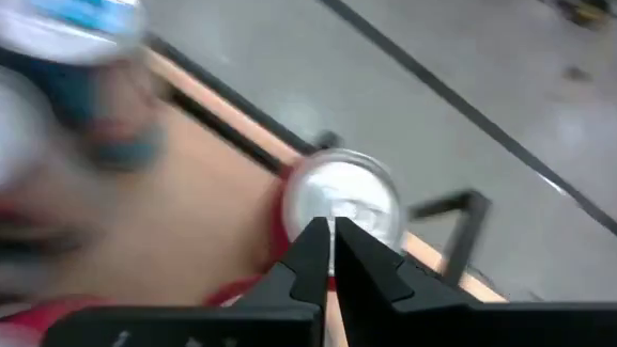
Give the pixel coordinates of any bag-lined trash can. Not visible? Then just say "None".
None

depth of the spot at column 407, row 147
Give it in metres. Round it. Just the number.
1.4

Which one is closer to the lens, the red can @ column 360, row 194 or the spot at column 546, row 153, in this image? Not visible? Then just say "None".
red can @ column 360, row 194

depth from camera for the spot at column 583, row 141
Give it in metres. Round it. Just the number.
1.7

